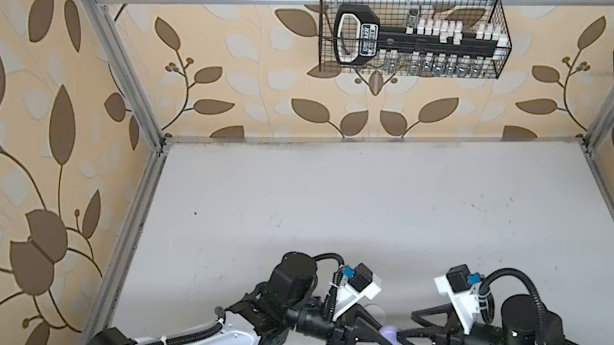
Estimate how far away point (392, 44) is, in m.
0.859
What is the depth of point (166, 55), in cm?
106.6
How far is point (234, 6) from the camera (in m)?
0.971
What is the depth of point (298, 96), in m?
1.156
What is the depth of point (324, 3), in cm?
93.4
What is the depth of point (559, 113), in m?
1.186
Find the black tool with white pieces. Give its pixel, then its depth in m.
(360, 36), 0.847 m
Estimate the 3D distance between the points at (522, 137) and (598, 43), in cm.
30.7
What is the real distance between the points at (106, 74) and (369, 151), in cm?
65.9
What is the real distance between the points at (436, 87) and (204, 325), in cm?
80.8
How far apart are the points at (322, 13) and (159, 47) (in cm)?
39.0
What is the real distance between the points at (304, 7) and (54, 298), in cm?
75.7
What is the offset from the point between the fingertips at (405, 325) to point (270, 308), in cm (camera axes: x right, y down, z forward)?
-20.8, -3.7, -3.9
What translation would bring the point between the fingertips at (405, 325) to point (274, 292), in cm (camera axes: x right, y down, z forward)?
-20.0, -6.4, -5.1
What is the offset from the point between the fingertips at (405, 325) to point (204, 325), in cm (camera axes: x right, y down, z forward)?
-27.2, -4.6, -15.3
